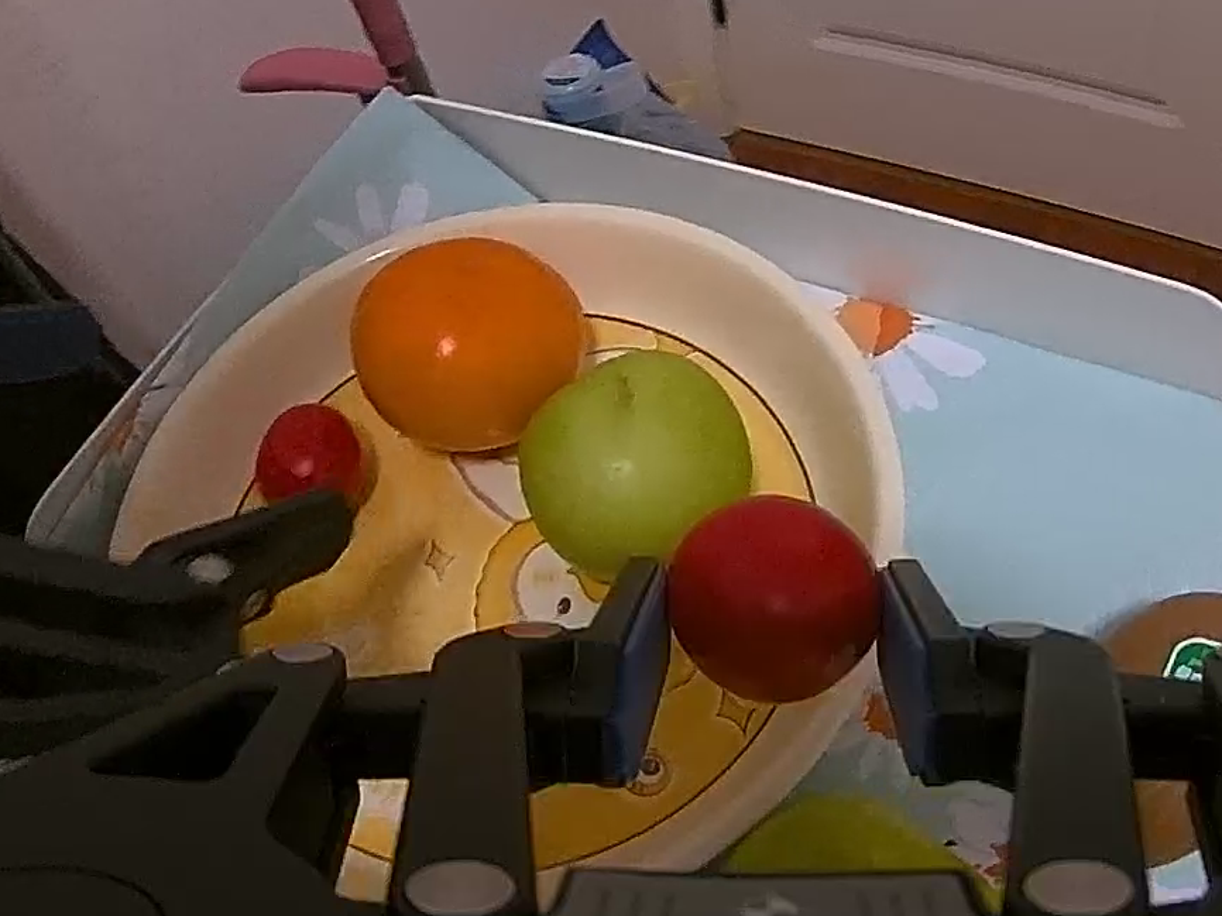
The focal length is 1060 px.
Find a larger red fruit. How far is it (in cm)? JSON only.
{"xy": [773, 597], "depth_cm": 13.0}
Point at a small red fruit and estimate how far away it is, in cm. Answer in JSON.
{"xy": [311, 452], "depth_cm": 25.3}
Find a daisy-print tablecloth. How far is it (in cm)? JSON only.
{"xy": [1105, 484], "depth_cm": 25.8}
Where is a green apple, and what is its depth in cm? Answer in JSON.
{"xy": [635, 463], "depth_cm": 21.8}
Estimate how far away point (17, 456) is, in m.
0.48
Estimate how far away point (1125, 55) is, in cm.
116.2
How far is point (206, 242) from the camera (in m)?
0.79
